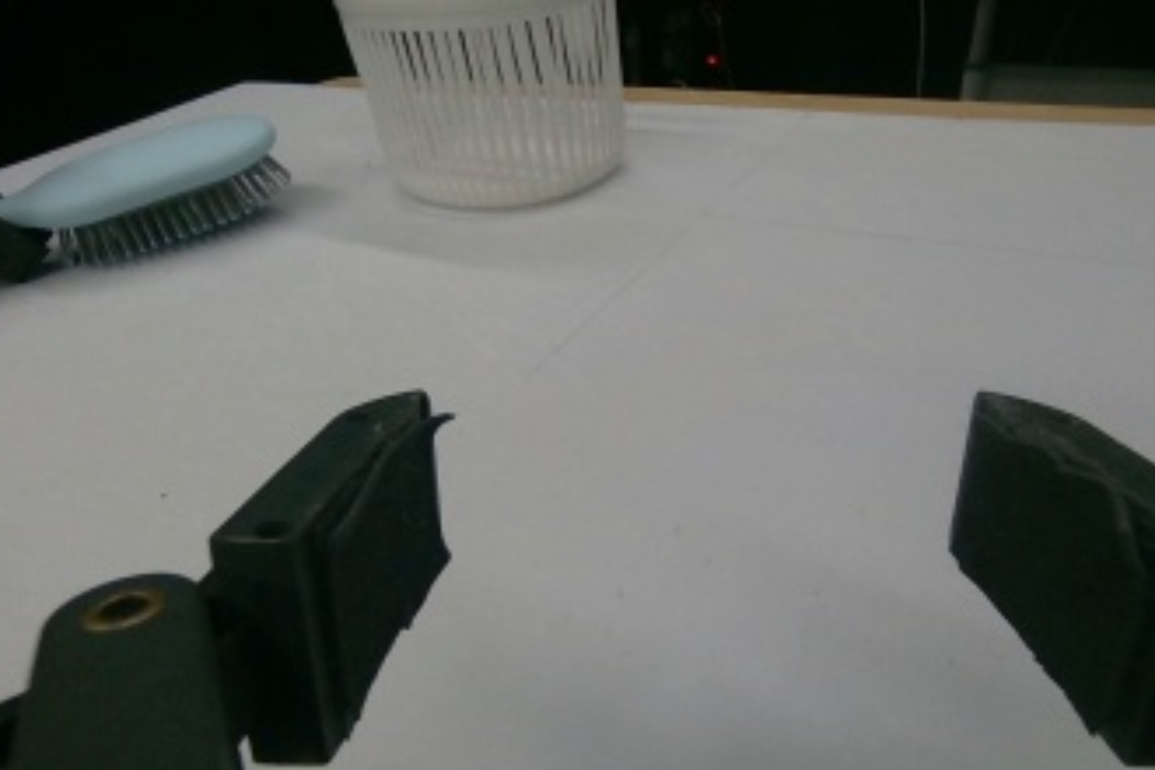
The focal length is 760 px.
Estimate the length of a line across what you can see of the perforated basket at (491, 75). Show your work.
Real size ≈ 11.6 cm
Edges: (372, 103), (621, 103)
Size in the image = 621 − 372 = 249 px
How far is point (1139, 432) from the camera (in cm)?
19.9
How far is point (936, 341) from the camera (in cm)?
24.1
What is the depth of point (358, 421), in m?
0.09
